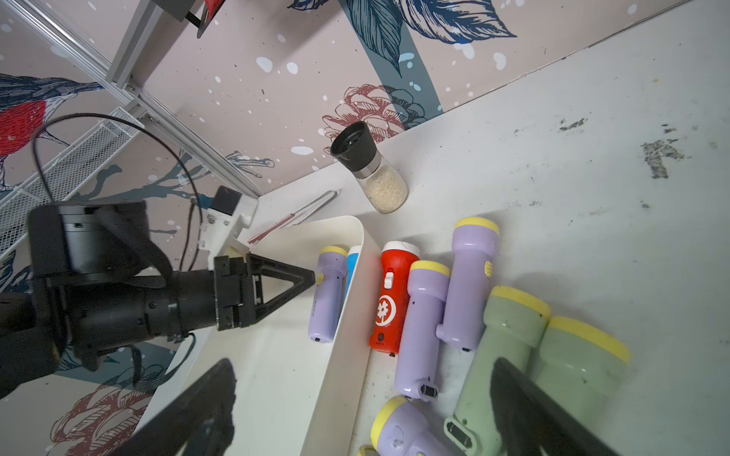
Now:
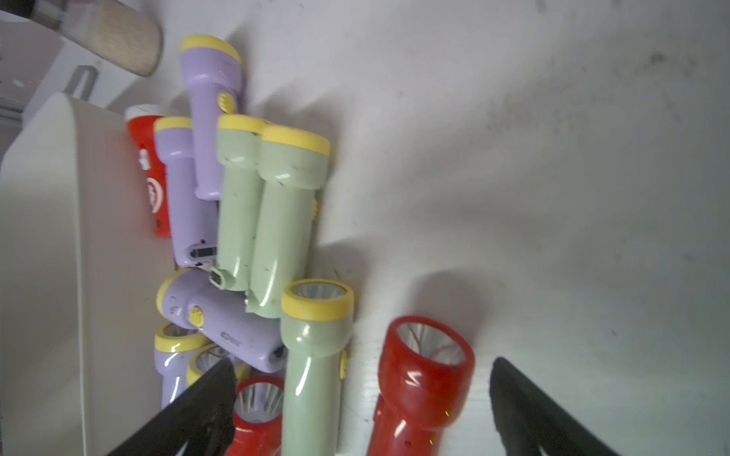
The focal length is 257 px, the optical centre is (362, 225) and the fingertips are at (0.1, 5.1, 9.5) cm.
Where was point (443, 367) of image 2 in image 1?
out of view
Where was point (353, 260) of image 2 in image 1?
out of view
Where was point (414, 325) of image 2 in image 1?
out of view
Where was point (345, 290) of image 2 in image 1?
out of view
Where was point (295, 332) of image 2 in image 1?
out of view
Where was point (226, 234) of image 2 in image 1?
[475, 392]
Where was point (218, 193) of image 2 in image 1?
[461, 342]
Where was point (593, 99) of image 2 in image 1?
out of view
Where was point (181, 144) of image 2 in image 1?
[434, 285]
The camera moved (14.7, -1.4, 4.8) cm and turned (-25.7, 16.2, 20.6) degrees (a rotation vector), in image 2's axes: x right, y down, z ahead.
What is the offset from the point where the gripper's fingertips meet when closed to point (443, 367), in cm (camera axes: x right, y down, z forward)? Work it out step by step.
Match in image 1: out of view, so can't triangulate
Depth by eye ≈ 11.3 cm
Right of the camera ≈ 3.5 cm
Down from the camera ≈ 5.8 cm
Offset = (right, down, depth) − fingertips = (3.5, 5.8, 11.3) − (0.1, 5.1, 9.5) = (3.4, 0.7, 1.8) cm
Between the fingers? maybe
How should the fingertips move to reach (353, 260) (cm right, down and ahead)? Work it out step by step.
Match in image 1: out of view, so can't triangulate
Depth by eye ≈ 18.1 cm
Right of the camera ≈ -0.7 cm
Down from the camera ≈ 2.3 cm
Offset = (right, down, depth) − fingertips = (-0.7, 2.3, 18.1) − (0.1, 5.1, 9.5) = (-0.8, -2.8, 8.6) cm
Between the fingers? no
